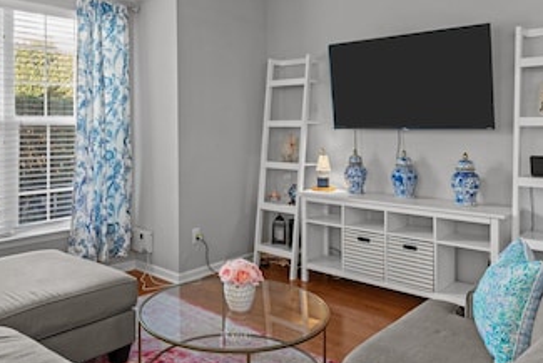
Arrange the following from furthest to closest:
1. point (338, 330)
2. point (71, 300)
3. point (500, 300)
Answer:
point (338, 330)
point (71, 300)
point (500, 300)

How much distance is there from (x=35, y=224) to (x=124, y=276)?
64.8 inches

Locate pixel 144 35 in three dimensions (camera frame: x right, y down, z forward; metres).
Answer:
(-1.12, -1.28, 4.43)

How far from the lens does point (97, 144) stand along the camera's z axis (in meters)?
4.16

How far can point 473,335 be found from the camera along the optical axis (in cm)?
219

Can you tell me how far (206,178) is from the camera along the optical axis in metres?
4.54

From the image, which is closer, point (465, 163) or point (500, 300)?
point (500, 300)

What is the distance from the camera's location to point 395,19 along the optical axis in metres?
4.25

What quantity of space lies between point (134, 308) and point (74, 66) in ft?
7.37

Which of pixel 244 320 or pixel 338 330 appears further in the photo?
pixel 338 330

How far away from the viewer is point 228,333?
234 centimetres

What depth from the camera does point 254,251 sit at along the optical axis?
16.0ft

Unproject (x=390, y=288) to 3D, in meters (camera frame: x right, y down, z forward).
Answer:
(0.85, 0.77, 4.06)

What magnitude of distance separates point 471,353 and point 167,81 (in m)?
3.10

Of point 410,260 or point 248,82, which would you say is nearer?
point 410,260

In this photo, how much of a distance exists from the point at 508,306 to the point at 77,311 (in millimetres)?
1854

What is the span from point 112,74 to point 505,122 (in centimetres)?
303

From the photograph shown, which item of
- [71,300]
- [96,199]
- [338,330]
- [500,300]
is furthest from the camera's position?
[96,199]

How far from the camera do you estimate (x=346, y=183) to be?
14.7 feet

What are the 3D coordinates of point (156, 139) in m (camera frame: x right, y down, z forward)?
(-1.00, -0.36, 4.41)

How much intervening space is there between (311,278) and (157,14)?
259 centimetres

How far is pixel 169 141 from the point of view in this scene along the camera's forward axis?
14.1ft

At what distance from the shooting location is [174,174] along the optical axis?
430 cm
